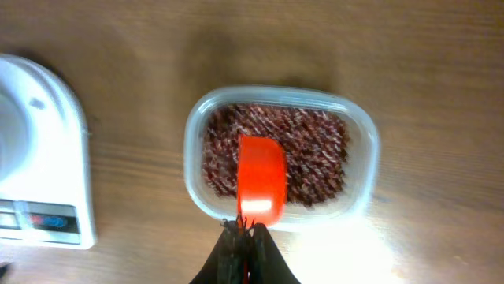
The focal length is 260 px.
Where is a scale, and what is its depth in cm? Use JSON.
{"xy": [46, 205], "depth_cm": 29.6}
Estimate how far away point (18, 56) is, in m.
0.291
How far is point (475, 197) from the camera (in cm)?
28.1
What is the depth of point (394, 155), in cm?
27.9
